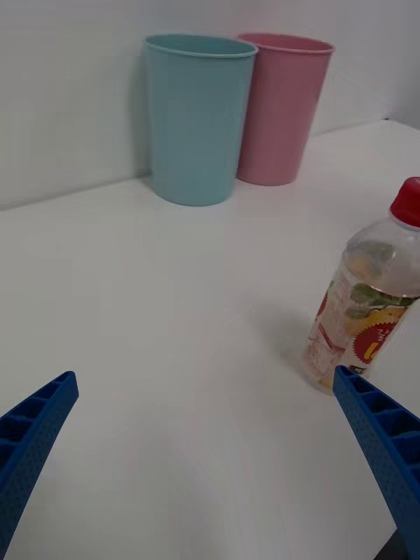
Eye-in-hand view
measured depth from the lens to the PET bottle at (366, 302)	25.8 centimetres
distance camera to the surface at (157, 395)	31.0 centimetres
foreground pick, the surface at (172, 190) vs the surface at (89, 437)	The surface at (89, 437)
